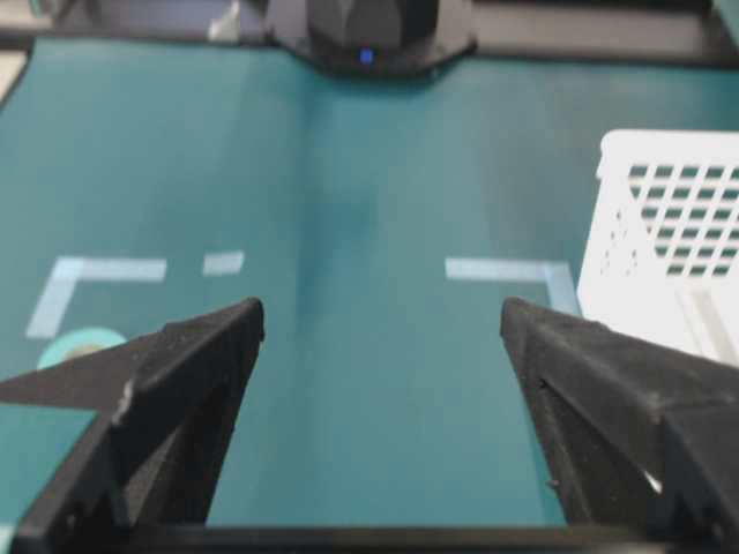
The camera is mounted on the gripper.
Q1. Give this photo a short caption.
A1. Open gripper over a teal surface

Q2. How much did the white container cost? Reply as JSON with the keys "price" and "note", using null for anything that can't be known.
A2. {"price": null, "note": "The photo doesn't show what the container cost."}

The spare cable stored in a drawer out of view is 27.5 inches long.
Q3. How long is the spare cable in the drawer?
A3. The spare cable is 27.5 inches long.

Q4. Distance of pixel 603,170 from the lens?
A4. The depth is 44cm.

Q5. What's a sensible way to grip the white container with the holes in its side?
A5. Close the jaws gently on its rim so that the thin wall doesn't bend or crack.

